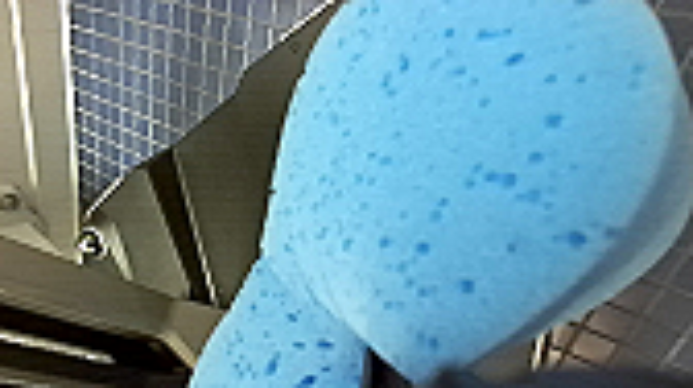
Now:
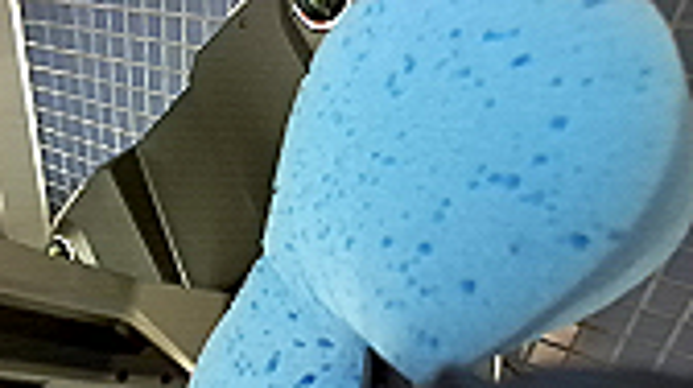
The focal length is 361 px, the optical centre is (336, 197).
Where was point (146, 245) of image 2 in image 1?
[175, 245]
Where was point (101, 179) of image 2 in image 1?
[137, 178]
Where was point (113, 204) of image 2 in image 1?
[147, 204]
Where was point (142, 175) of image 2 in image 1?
[175, 175]
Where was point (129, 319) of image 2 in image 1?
[164, 337]
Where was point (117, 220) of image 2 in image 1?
[150, 220]
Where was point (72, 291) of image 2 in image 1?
[113, 307]
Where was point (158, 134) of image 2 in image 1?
[197, 140]
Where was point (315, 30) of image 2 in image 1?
hidden
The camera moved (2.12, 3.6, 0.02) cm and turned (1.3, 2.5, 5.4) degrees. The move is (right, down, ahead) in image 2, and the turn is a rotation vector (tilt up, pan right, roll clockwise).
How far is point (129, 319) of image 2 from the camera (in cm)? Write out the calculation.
In image 1: (164, 337)
Lens distortion: small
Corrected for the turn = (164, 337) rotated by (-1.3, -2.5, -5.4) degrees = (157, 367)
Parallax in y = 367 − 319 = 48 px
Pixels from centre = 367 − 197 = 170 px
Depth = (focal length × move down − pixels from centre × move ahead) ÷ parallax = (361 × 3.6 − 170 × 0.02) ÷ 48 = (1299.6 − 3.4) ÷ 48 = 1296.2 ÷ 48 = 27.0 cm
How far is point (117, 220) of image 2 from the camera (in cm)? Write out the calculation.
In image 1: (150, 220)
Lens distortion: small
Corrected for the turn = (150, 220) rotated by (-1.3, -2.5, -5.4) degrees = (133, 248)
Parallax in y = 248 − 220 = 28 px
Pixels from centre = 248 − 197 = 51 px
Depth = (focal length × move down − pixels from centre × move ahead) ÷ parallax = (361 × 3.6 − 51 × 0.02) ÷ 28 = (1299.6 − 1.02) ÷ 28 = 1298.58 ÷ 28 = 46.4 cm
